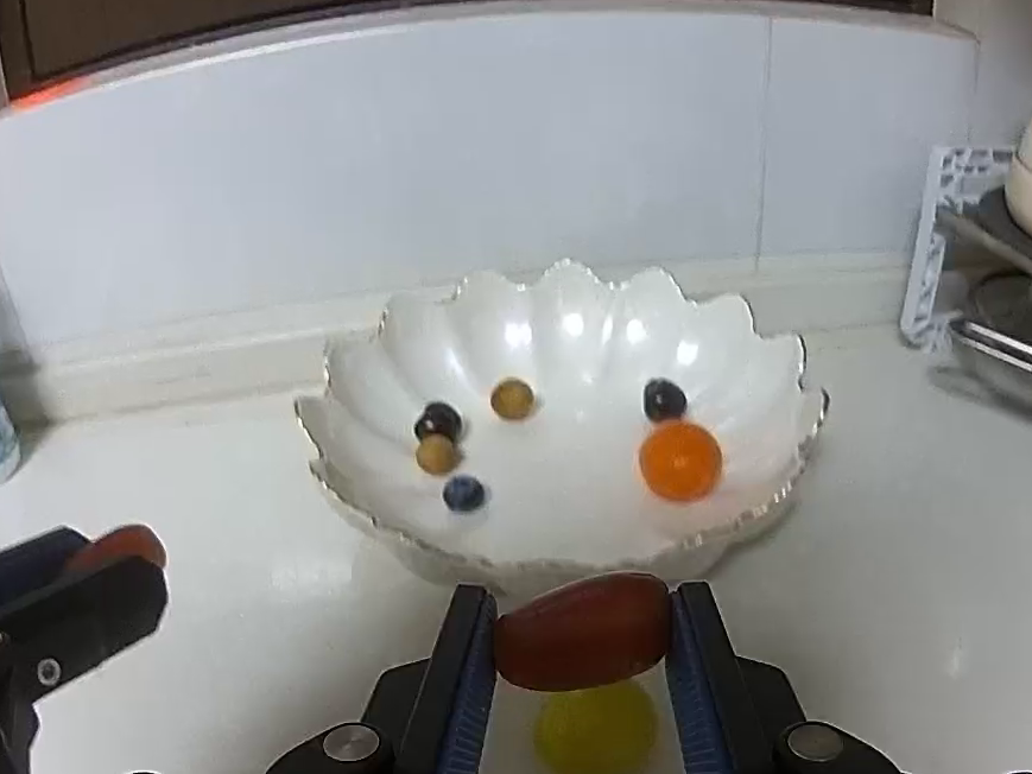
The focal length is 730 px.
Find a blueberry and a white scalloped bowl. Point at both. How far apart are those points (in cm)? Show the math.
Blueberry: at (441, 419), depth ≈ 43.6 cm
White scalloped bowl: at (567, 511), depth ≈ 39.9 cm
Offset in the image plane ≈ 9.1 cm
Depth offset = 43.6 − 39.9 = 3.7 cm
Straight-line distance = √(offset in the image plane² + depth offset²) = √(9.1² + 3.7²) = 9.8 cm
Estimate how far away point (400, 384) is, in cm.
45.8
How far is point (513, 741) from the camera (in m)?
0.29
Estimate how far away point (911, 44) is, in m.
0.47
